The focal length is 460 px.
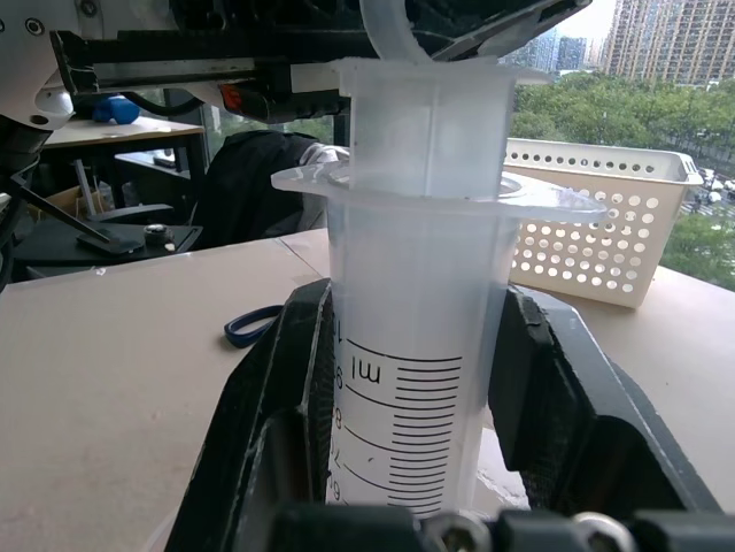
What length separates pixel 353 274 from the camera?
8.5 centimetres

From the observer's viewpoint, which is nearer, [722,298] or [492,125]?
[492,125]

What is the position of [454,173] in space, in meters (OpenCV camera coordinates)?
(0.016, -0.018, 0.078)

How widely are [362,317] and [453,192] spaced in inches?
1.11

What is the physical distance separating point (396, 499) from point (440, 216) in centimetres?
6.1

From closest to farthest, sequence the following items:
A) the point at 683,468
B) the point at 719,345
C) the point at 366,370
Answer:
the point at 683,468
the point at 366,370
the point at 719,345

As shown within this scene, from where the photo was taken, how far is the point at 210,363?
0.372 m

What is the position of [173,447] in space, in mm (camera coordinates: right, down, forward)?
(-120, 111, 290)

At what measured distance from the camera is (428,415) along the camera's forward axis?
0.089 metres

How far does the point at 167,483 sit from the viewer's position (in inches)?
10.43

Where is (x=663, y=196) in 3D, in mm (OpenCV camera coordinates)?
(272, -72, 403)

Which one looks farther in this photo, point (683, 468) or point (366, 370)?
point (366, 370)

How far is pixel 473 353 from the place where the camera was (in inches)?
3.37

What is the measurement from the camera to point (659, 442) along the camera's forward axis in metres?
0.061

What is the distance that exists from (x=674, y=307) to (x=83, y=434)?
0.521m

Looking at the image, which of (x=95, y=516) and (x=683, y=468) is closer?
(x=683, y=468)

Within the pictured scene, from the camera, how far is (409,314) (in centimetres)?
8.2

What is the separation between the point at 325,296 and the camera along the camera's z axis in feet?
0.283

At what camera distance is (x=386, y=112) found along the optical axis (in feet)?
0.245

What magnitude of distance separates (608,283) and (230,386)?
0.470 meters

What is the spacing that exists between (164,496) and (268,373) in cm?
24.3

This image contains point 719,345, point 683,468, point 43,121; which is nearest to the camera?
point 683,468

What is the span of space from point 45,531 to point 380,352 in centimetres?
26.2
